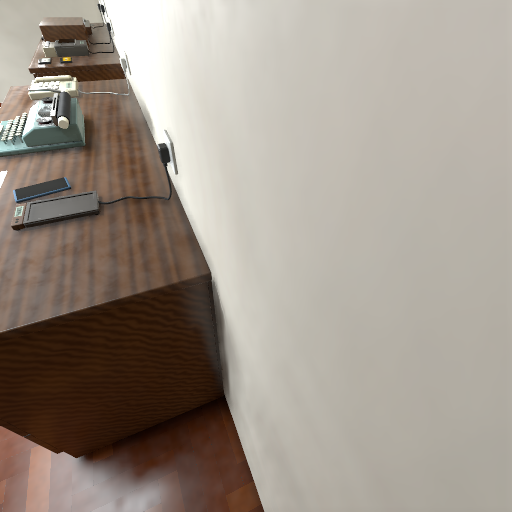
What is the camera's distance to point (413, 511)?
0.555 feet

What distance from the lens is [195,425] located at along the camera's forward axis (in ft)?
3.622

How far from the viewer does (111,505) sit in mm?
934

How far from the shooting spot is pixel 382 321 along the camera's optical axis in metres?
0.151

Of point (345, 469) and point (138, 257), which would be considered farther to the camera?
point (138, 257)

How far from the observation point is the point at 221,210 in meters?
0.414

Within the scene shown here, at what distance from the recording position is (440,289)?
114mm

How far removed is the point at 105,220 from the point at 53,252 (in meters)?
0.144

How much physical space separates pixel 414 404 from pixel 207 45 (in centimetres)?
34.3

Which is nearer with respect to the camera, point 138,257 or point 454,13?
point 454,13

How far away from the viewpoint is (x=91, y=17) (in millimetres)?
3049

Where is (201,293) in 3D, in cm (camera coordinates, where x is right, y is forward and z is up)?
(-12.9, 68.5, -8.9)

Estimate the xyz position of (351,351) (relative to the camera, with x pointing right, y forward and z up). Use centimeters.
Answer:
(6.2, 18.7, -6.2)

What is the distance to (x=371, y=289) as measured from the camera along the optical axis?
15.2 centimetres

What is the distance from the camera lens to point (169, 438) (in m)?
1.071

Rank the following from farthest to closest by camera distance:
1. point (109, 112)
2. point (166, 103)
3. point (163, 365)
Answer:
point (109, 112), point (163, 365), point (166, 103)

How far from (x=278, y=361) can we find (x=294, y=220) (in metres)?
0.202

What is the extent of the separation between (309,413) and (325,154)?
253mm

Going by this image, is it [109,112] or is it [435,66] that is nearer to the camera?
[435,66]

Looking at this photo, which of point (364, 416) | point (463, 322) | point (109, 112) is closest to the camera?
point (463, 322)

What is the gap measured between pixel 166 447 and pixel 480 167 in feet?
4.151

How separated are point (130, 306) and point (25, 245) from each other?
1.026ft

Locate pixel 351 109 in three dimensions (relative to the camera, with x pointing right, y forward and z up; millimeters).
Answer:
(44, 132, 67)
